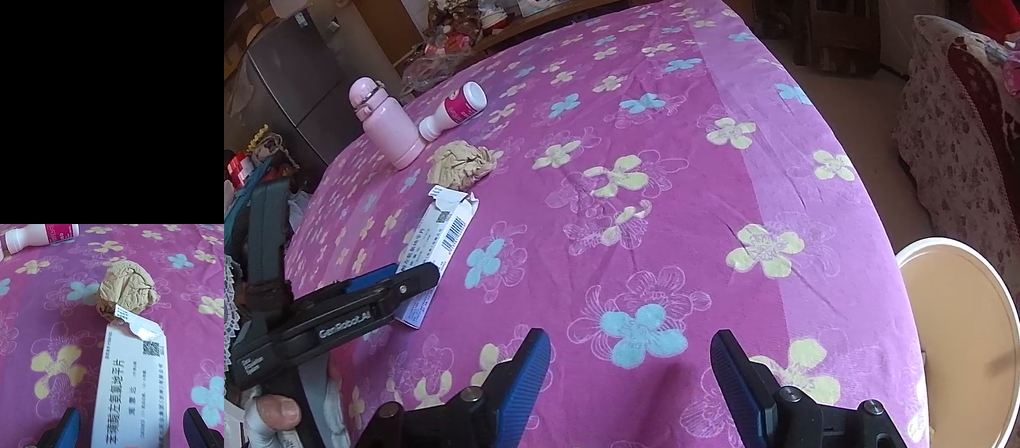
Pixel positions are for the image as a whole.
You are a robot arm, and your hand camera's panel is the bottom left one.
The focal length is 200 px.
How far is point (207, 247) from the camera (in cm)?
29.4
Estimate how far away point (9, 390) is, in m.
0.13
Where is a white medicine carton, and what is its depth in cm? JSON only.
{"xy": [131, 413], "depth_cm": 11.5}
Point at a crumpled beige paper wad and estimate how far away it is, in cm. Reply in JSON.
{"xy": [127, 288], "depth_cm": 14.8}
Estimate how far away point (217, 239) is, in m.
0.33
